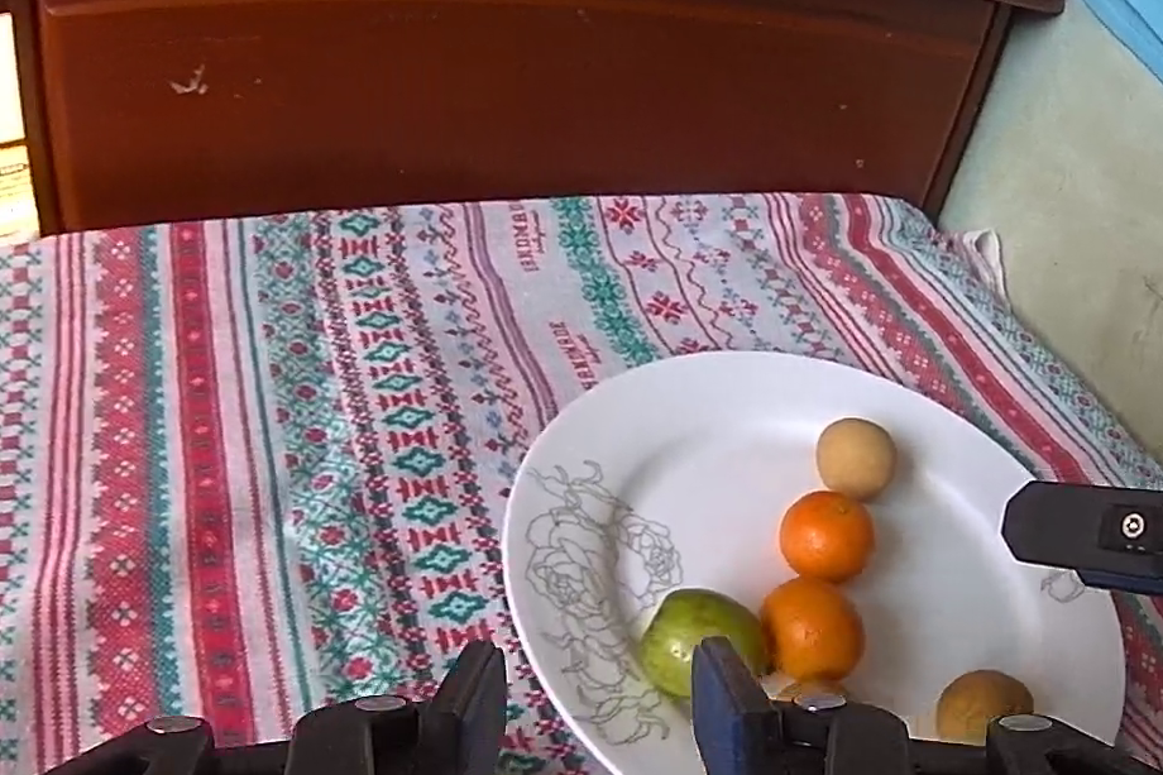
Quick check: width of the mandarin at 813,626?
2.6 centimeters
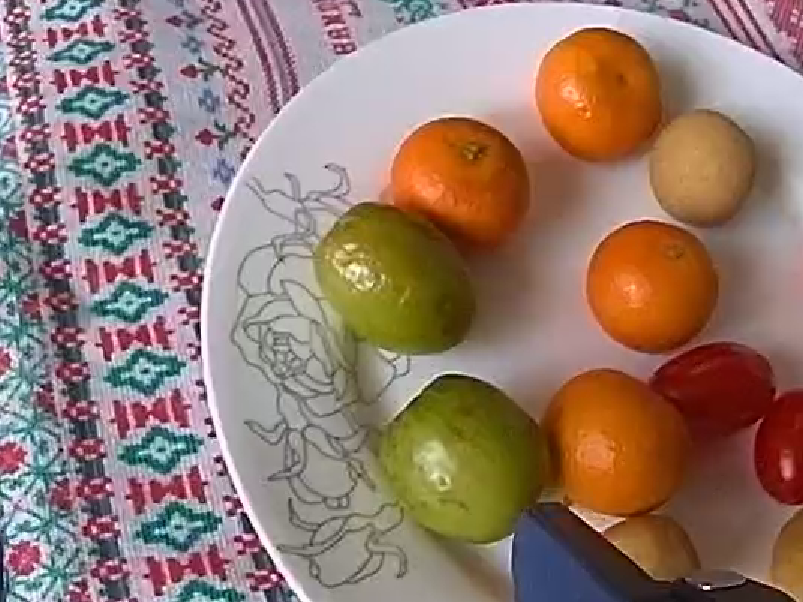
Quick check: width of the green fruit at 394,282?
3.5 centimeters
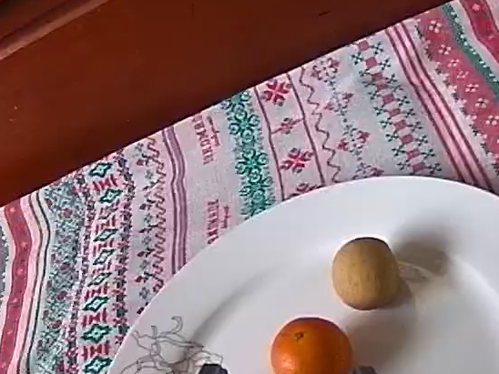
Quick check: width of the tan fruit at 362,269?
2.6 centimeters
